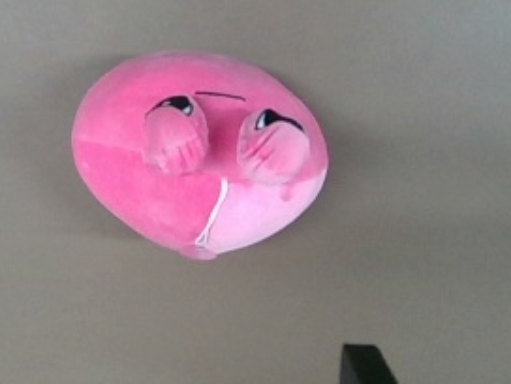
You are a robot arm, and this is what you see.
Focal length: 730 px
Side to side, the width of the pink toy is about 7 inches.
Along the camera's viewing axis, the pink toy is 17 inches out.
